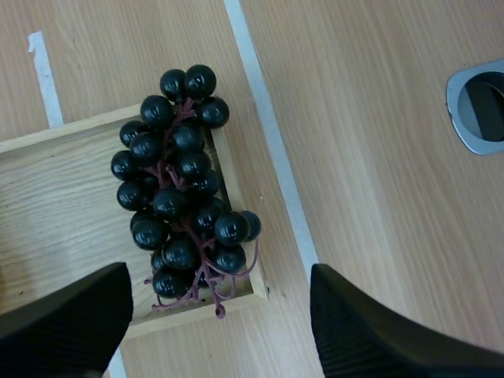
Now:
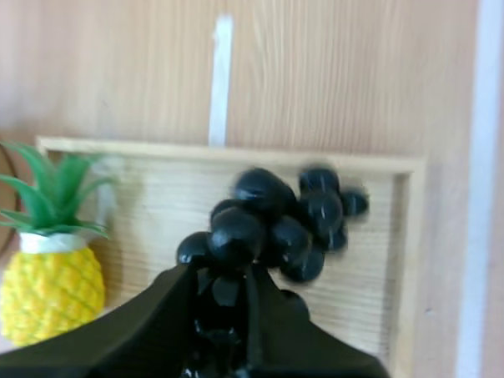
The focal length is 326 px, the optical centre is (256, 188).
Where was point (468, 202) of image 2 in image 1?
[256, 110]
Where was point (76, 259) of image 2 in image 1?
out of view
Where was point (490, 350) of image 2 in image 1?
[308, 207]
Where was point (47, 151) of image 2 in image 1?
out of view
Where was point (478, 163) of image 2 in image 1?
[253, 81]
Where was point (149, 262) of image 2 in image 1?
[24, 253]
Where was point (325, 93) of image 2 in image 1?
[132, 67]
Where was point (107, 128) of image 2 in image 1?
out of view
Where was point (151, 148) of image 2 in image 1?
out of view
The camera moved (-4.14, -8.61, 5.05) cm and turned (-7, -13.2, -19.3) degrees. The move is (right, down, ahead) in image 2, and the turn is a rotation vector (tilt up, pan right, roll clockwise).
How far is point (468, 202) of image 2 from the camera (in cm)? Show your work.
Match in image 1: (256, 110)
Lens distortion: small
With the camera's turn undone = (256, 110) rotated by (7, 13.2, 19.3) degrees = (368, 81)
Disparity in y = 81 - 202 = -121 px
Pixels from centre = 81 - 188 = -107 px
Depth = (focal length × move down - pixels from centre × move ahead) / disparity = (326 × (-8.61) - (-107) × 5.05) / (-121) = (-2806.86 - (-540.35)) / (-121) = -2266.51 / (-121) = 18.7 cm
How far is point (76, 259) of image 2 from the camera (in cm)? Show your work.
Match in image 1: out of view, so can't triangulate
Estimated depth ≈ 20.1 cm
